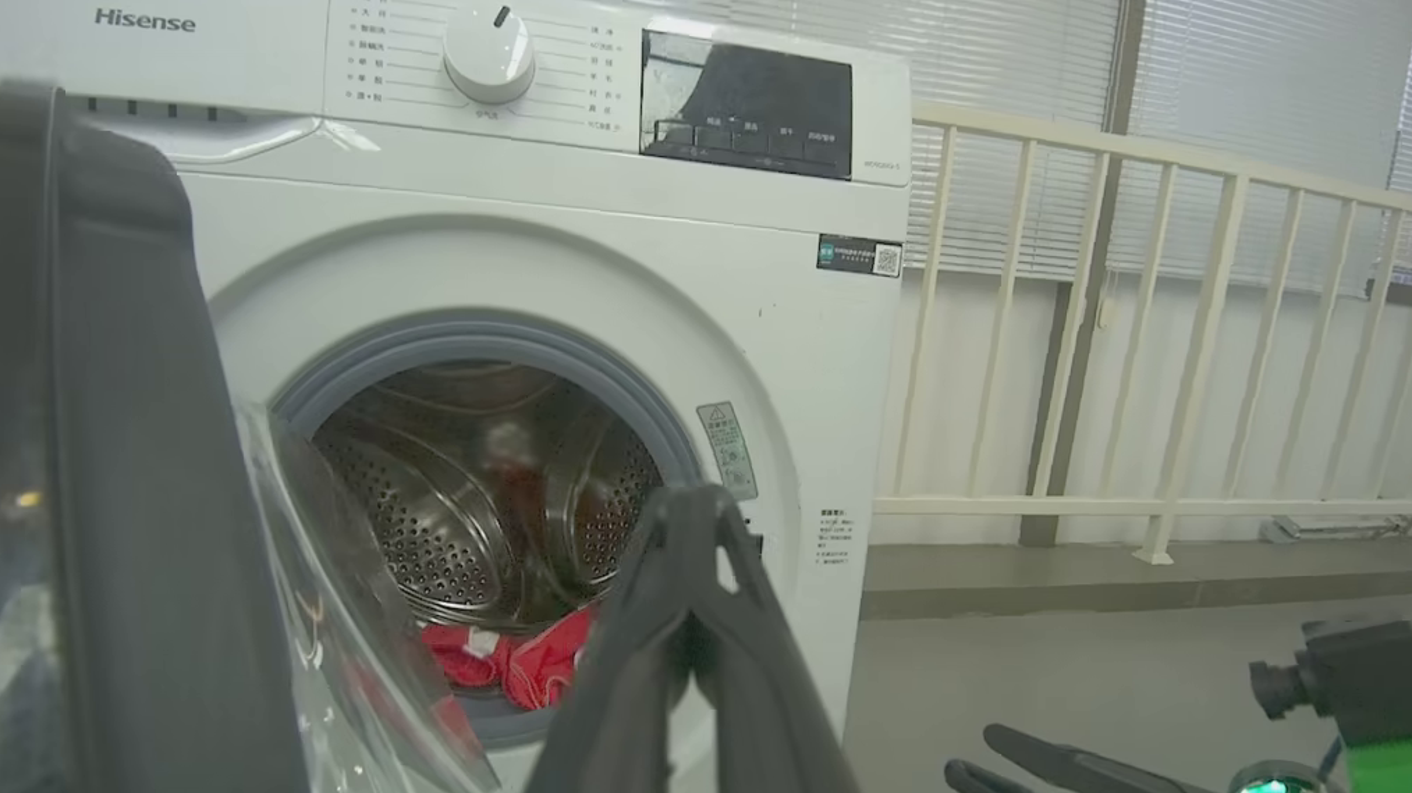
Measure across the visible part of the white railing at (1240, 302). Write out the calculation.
Actual size: about 81.4 cm
Endpoints: (1205, 516), (1264, 163)
Size in pixels = sqrt((1264 - 1205)^2 + (516 - 163)^2) = 358 px
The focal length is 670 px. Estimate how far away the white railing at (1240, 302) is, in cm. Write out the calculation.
Distance = focal length * actual size / size in pixels = 670 * 81.4 / 358 = 152.3 cm
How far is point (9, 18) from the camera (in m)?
0.347
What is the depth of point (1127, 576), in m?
1.465
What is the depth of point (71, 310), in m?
0.111
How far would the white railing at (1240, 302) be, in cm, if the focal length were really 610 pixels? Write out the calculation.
Distance = focal length * actual size / size in pixels = 610 * 81.4 / 358 = 138.7 cm
